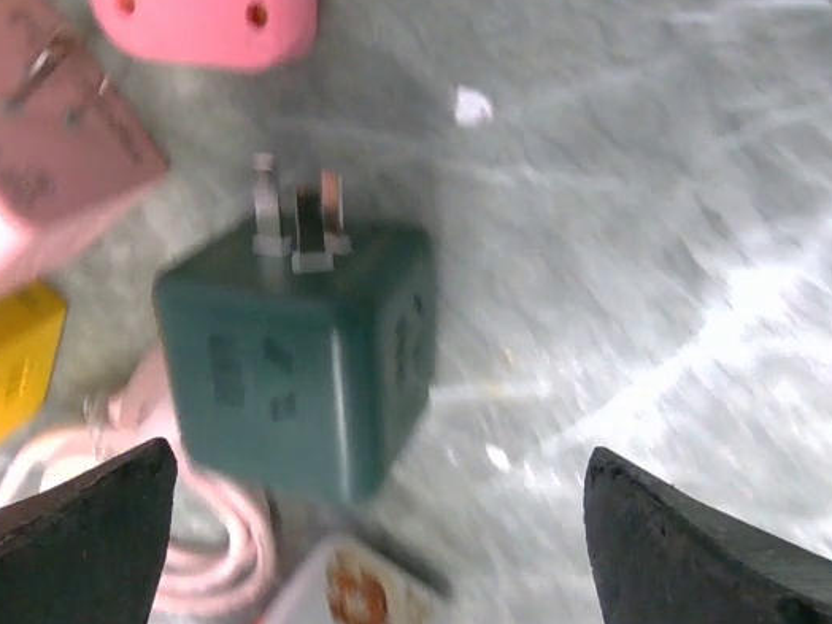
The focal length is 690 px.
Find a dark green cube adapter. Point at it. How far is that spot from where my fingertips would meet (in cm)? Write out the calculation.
Where the fingertips would meet: at (379, 456), depth ≈ 14.9 cm
Dark green cube adapter: at (294, 307), depth ≈ 14.7 cm
Ahead = object depth - fingertip depth = 14.7 - 14.9 = -0.2 cm
Right of the fingertips ≈ -1.8 cm
Down from the fingertips ≈ -3.2 cm
Total distance = √(ahead² + right² + down²) = √((-0.2)² + (-1.8)² + (-3.2)²) = 3.7 cm
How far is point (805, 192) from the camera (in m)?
0.16
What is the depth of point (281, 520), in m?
0.27
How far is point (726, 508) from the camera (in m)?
0.20
